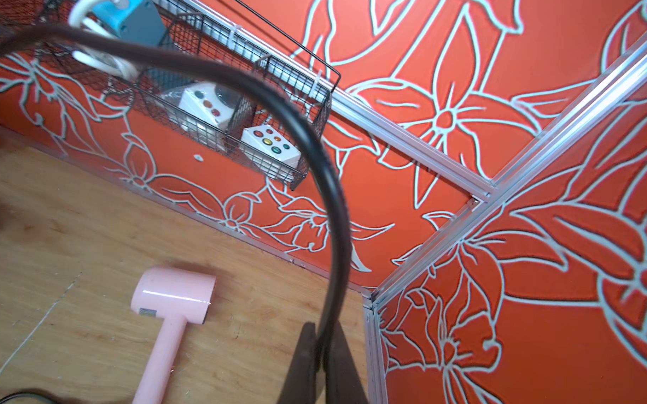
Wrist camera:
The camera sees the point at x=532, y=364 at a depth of 32.9 cm.
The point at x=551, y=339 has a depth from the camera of 32.1 cm.
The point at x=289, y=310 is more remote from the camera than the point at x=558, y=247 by 17.4 cm.
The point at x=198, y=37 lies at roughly 37.5 cm from the camera.
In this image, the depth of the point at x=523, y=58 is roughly 37.9 cm.
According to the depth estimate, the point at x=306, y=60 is 40.1 cm from the camera.
